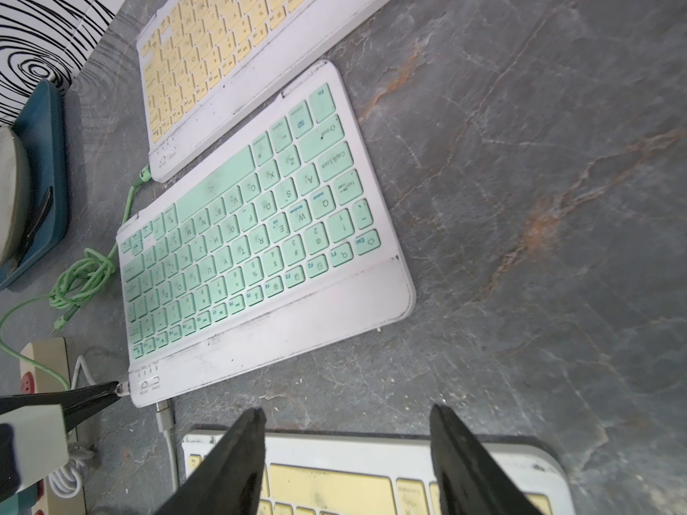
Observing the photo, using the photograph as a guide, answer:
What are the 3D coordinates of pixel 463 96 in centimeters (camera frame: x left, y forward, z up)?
(-5.7, 13.5, 7.1)

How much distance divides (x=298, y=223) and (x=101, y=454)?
1.081ft

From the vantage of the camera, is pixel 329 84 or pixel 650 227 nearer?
pixel 650 227

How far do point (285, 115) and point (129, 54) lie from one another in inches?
9.99

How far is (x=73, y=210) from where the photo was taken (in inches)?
14.40

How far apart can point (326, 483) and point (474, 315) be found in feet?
0.39

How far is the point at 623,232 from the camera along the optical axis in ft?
0.34

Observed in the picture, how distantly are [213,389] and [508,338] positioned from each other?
7.88 inches

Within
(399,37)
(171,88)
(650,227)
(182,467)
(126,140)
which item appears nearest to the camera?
(650,227)

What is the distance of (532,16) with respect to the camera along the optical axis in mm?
122

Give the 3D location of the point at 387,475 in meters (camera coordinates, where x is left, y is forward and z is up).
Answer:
(-0.022, 0.142, -0.100)

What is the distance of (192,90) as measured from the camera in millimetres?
240

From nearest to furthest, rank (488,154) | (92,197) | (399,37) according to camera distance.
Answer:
(488,154) < (399,37) < (92,197)

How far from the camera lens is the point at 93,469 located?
1.012ft

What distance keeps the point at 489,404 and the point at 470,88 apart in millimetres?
133

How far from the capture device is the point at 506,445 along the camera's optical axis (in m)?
0.12

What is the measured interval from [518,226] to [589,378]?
0.06 metres

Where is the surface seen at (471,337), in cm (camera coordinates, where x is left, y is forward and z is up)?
(-5.8, 12.9, -3.3)

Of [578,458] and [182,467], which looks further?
[182,467]

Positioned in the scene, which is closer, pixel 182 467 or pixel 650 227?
pixel 650 227

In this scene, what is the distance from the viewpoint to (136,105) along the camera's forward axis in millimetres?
296

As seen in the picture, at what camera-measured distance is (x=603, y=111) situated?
0.11 meters

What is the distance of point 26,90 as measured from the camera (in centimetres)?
42.5
